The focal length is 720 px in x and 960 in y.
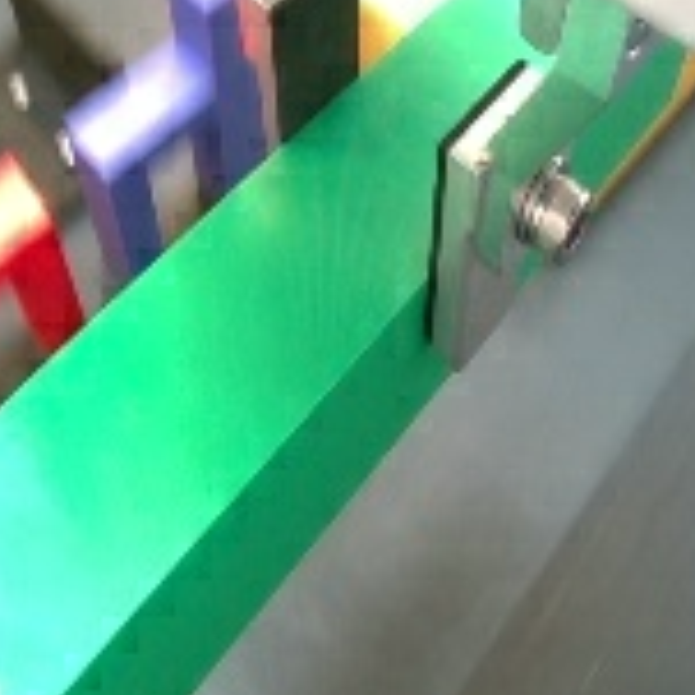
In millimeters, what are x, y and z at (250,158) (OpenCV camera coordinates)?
(-51, -74, 381)

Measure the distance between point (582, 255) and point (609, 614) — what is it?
0.574ft

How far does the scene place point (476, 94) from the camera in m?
0.151

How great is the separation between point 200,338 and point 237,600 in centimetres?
3.4

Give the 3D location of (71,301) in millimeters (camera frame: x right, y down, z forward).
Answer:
(-127, -16, 332)

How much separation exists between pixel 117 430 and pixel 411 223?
59 mm

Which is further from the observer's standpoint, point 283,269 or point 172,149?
point 172,149

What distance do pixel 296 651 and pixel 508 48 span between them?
7.90 inches

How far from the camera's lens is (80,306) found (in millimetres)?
366

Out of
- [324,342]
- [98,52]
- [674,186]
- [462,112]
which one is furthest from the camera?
[674,186]

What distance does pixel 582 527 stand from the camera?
0.986 feet

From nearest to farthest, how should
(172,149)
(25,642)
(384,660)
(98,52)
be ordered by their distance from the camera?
(25,642) < (384,660) < (172,149) < (98,52)

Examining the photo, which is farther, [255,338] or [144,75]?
[144,75]

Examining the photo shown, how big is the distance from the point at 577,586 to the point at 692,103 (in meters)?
0.280

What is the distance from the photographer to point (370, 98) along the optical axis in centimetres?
15.1

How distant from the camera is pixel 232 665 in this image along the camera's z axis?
11.59 inches

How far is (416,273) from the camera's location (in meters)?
0.129

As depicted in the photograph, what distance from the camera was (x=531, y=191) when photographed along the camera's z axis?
0.352 feet

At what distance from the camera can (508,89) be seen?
0.114 meters

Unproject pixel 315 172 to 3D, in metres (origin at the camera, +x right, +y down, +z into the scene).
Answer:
(-0.006, -0.025, 0.141)

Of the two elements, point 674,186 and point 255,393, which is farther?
point 674,186

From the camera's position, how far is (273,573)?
0.126 meters
